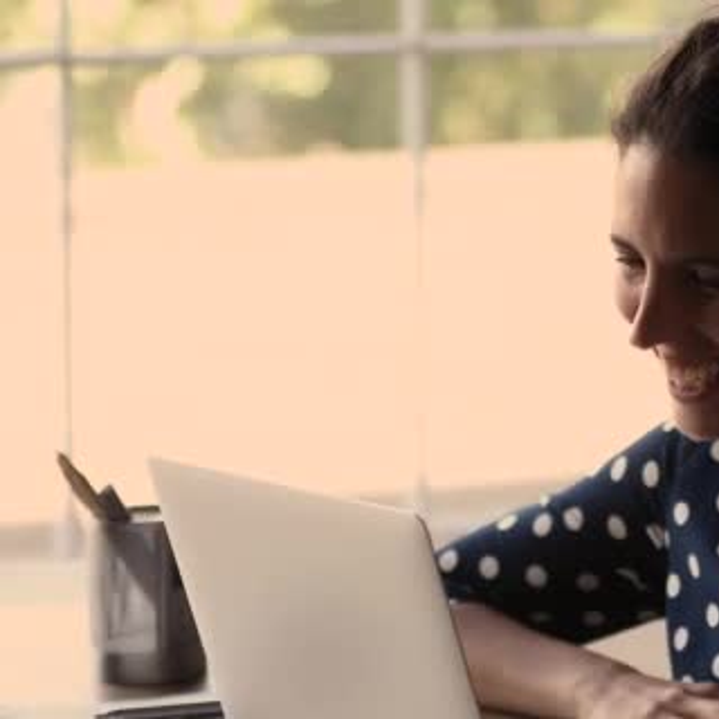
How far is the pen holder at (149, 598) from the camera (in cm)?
194.7
